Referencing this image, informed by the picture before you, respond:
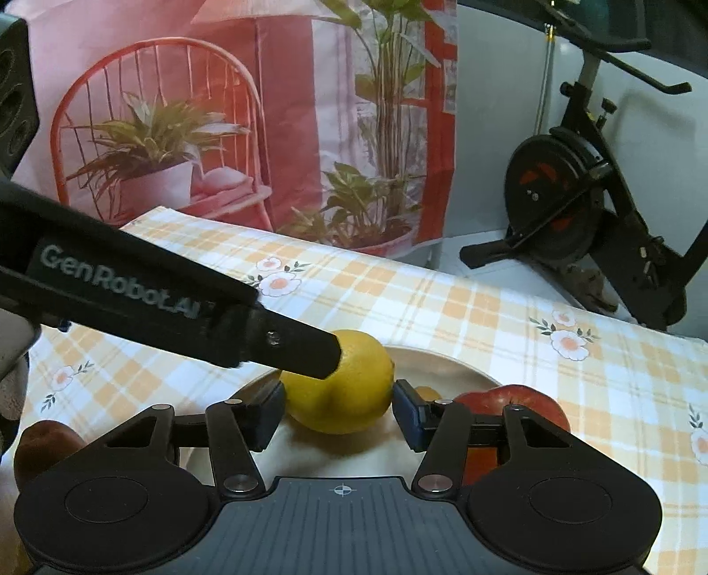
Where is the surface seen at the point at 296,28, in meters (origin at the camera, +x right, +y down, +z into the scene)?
(-0.079, -0.521, 0.443)

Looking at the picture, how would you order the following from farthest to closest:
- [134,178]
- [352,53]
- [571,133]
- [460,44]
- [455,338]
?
[460,44]
[571,133]
[352,53]
[134,178]
[455,338]

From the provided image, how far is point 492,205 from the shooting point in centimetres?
128.0

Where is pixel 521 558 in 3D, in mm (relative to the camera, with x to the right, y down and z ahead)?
(28, 38, 34)

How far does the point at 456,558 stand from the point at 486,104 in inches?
53.84

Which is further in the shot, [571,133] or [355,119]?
[571,133]

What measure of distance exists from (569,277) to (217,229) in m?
1.204

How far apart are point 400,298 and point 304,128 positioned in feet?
1.575

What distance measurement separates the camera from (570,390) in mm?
193

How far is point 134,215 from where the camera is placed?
0.516 meters

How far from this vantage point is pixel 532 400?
12.1 centimetres

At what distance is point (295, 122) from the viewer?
22.48 inches

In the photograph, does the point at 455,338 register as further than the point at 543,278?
No

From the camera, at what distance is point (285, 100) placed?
533 mm

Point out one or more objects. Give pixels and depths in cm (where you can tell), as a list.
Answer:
- brown fruit (42, 446)
- plate (447, 360): 19.1 cm
- lemon (340, 389): 13.1 cm
- small yellowish fruit (427, 393)
- apple (517, 400)

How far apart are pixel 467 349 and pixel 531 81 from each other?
4.560 feet

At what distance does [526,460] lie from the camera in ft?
0.192

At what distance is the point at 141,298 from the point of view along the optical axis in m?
0.057
